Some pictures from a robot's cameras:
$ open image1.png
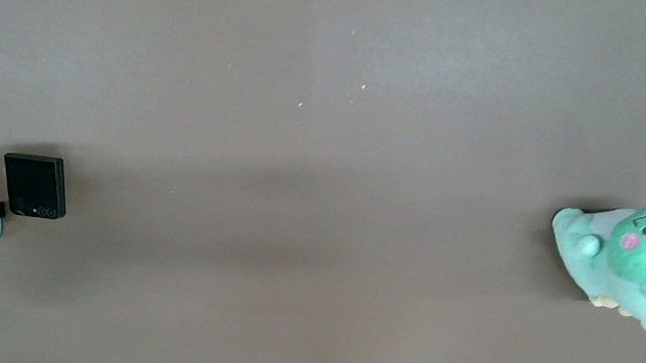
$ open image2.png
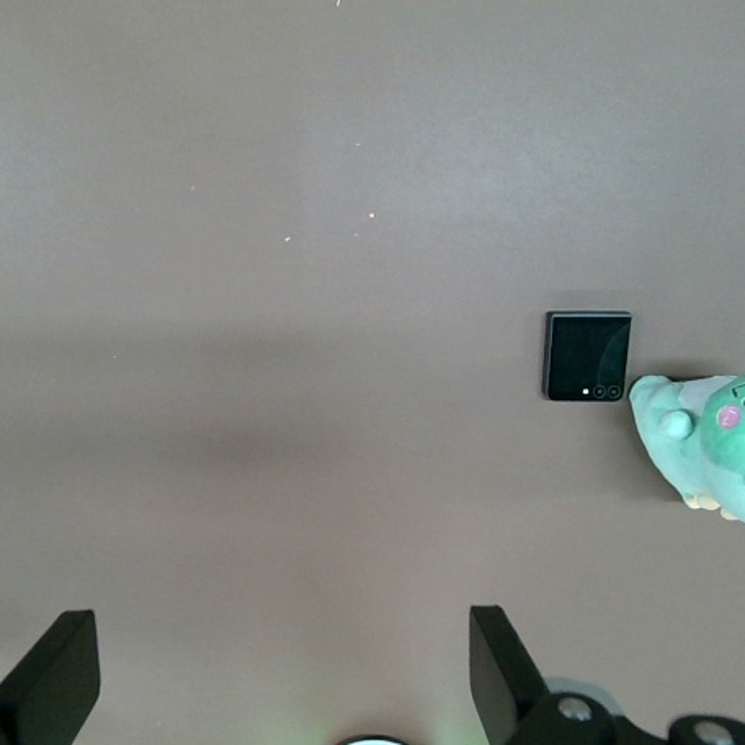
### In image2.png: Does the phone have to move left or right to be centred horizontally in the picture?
Left

